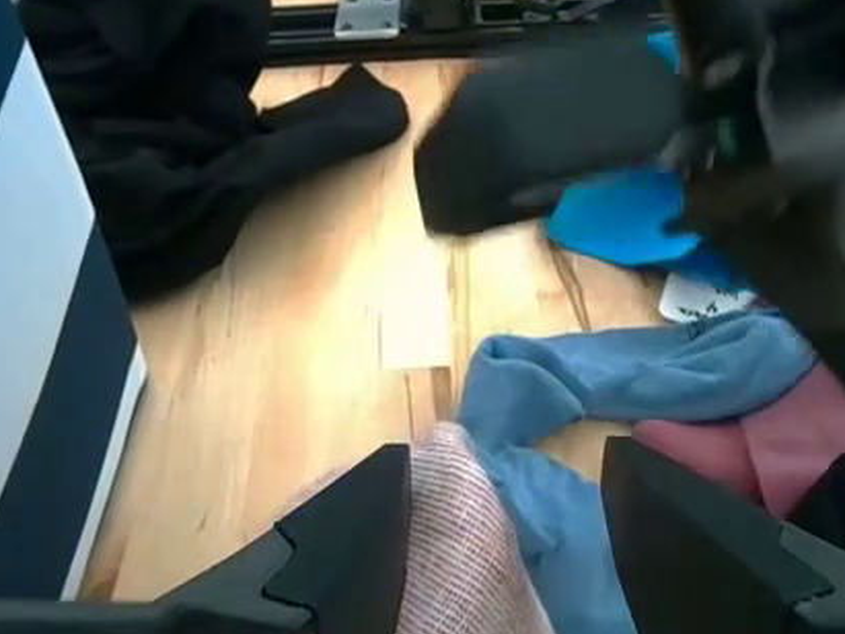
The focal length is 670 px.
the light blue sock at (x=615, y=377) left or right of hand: right
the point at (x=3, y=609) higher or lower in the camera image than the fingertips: lower
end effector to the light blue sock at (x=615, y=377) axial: 17.3 centimetres
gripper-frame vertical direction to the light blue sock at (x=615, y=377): down
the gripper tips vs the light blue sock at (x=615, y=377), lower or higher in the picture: lower
